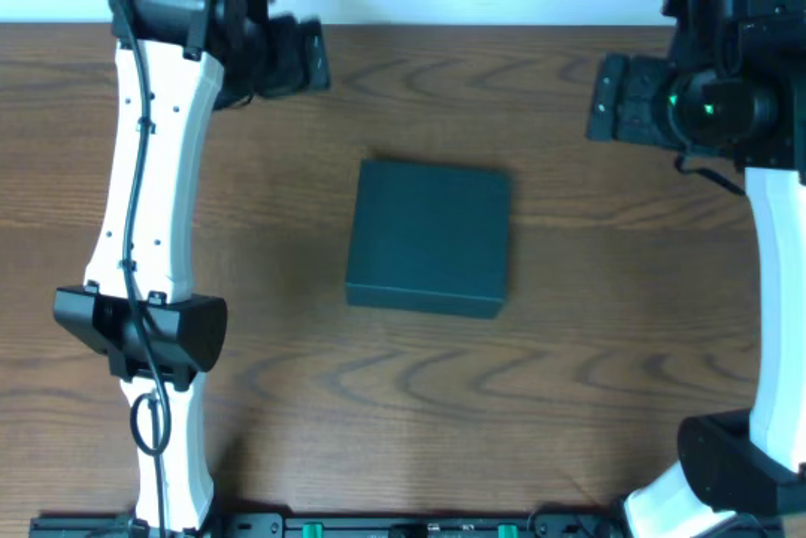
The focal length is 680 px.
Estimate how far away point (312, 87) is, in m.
0.655
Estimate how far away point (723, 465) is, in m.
0.453
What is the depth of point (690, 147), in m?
0.537
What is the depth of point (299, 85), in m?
0.637
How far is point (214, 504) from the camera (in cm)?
71.1
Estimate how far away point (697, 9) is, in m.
0.434
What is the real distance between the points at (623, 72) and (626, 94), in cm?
2.8
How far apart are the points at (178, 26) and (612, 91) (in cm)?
33.5
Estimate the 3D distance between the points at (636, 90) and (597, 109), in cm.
3.4
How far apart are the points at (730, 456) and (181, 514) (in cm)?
48.4
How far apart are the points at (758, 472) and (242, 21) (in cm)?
47.1
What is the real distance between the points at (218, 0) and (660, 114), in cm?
33.3
